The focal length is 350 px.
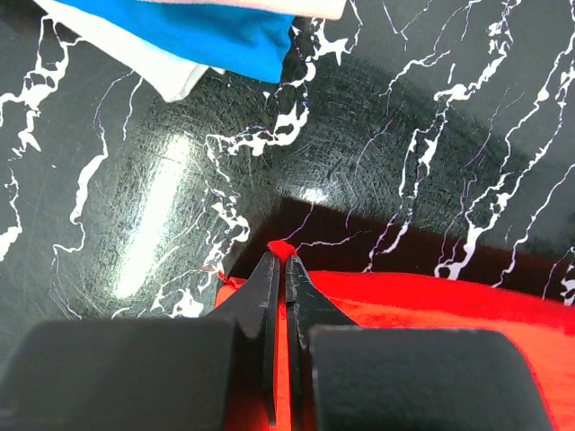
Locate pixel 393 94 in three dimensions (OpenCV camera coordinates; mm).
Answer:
(63, -76, 212)

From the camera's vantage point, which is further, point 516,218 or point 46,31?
point 516,218

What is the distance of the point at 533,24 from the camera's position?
20.7 centimetres

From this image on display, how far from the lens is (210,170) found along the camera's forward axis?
8.52 inches

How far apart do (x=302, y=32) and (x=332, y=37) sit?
18 millimetres

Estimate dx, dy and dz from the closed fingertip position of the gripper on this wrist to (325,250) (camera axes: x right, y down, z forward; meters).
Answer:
(0.027, 0.002, 0.088)

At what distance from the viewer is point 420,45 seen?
0.205m

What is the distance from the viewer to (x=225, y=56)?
15.9 cm

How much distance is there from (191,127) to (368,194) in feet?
0.388

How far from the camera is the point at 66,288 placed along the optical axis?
0.757ft

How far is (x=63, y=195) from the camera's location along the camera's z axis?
0.214 m

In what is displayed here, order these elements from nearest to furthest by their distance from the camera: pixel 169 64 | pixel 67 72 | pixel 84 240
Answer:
1. pixel 169 64
2. pixel 67 72
3. pixel 84 240

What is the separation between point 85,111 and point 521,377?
233mm

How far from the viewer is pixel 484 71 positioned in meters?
0.212

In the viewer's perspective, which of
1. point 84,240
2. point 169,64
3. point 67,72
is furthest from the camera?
point 84,240

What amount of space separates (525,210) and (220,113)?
215 mm

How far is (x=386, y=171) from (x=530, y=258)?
130 millimetres

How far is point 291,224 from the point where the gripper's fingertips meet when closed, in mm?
83

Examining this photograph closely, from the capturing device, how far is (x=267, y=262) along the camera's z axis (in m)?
0.132

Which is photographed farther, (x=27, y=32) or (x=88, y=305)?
(x=88, y=305)

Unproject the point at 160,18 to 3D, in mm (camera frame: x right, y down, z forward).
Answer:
(-54, -84, 146)

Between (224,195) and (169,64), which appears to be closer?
(169,64)

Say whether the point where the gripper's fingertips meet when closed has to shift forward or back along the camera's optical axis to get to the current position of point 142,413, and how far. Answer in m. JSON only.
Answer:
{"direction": "back", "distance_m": 0.117}

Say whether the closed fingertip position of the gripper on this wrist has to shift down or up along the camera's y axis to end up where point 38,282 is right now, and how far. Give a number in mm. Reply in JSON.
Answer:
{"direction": "down", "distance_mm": 23}

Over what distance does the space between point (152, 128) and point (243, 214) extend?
0.245ft

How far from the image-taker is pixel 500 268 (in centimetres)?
25.2

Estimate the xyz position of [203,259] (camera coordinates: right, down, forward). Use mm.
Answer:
(-57, 27, 232)
